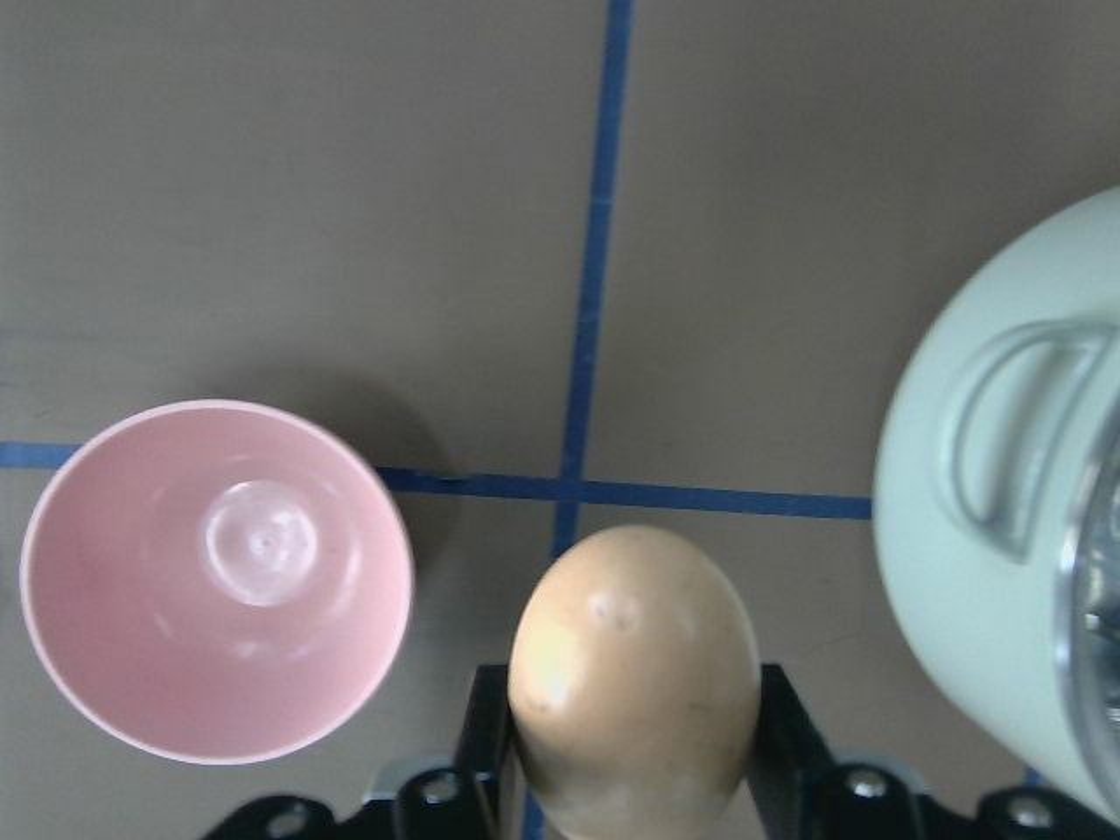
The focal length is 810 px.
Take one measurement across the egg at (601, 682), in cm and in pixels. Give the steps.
Real size ≈ 4.2 cm
Edge pixels: (510, 682), (760, 682)
Size in pixels = 760 − 510 = 250 px
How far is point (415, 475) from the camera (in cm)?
33.9
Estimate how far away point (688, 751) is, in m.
0.124
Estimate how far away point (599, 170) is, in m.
0.325
